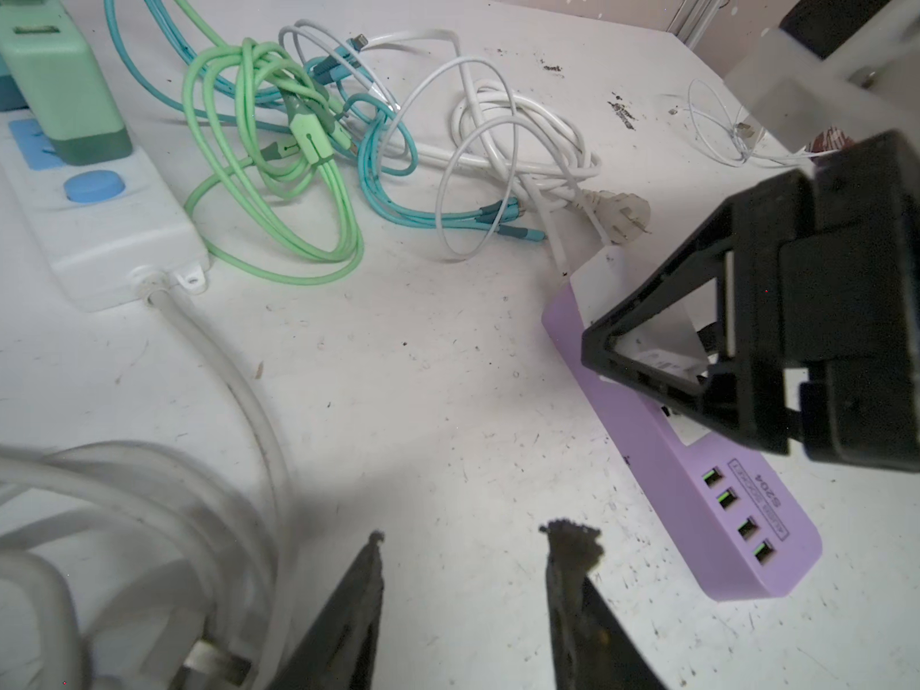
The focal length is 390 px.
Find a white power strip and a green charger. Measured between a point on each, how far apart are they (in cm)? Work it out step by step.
White power strip: at (117, 233), depth ≈ 15.6 cm
Green charger: at (44, 49), depth ≈ 13.9 cm
Gap in the image plane ≈ 5.8 cm
Depth gap = 15.6 - 13.9 = 1.7 cm
Total distance = sqrt(gap in the image plane^2 + depth gap^2) = sqrt(5.8^2 + 1.7^2) = 6.0 cm
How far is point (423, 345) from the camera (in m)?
0.205
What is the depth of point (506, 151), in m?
0.321
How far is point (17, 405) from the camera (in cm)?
14.3
